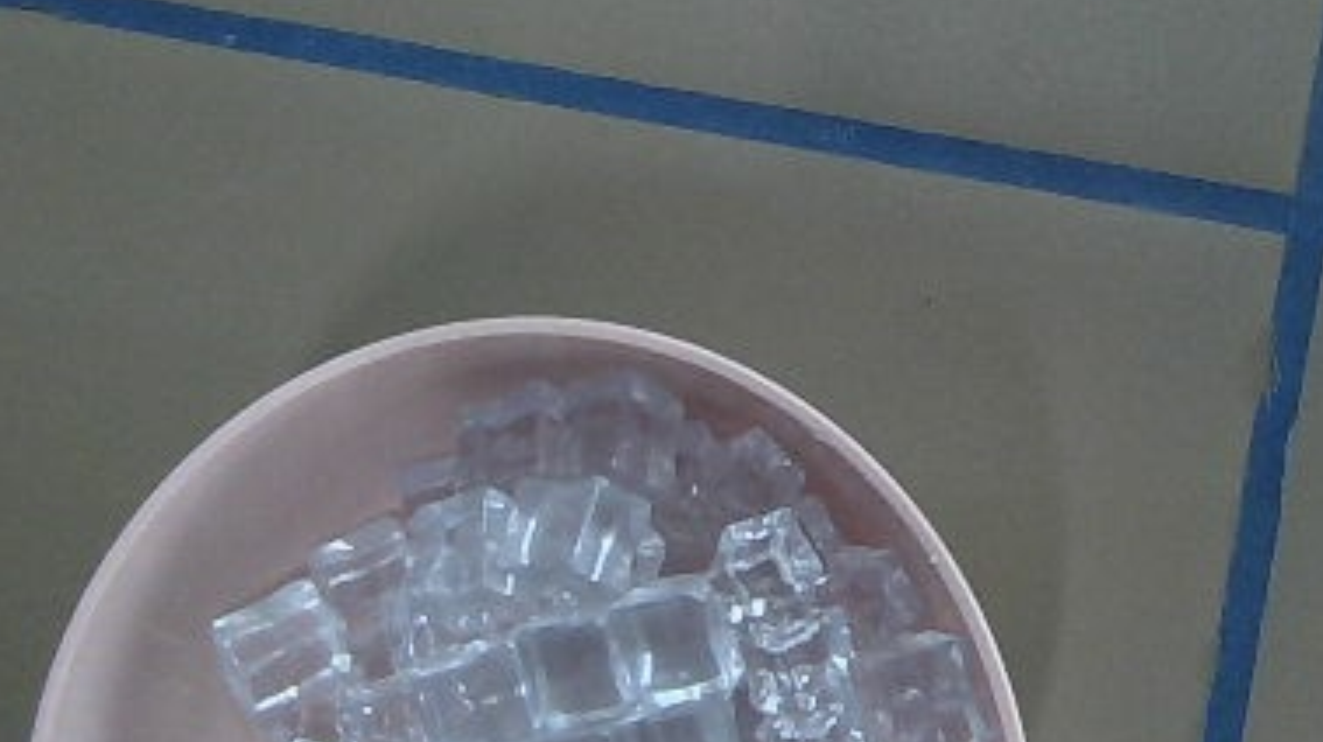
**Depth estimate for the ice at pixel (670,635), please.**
approximately 34.6 cm

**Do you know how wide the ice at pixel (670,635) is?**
approximately 2.5 cm

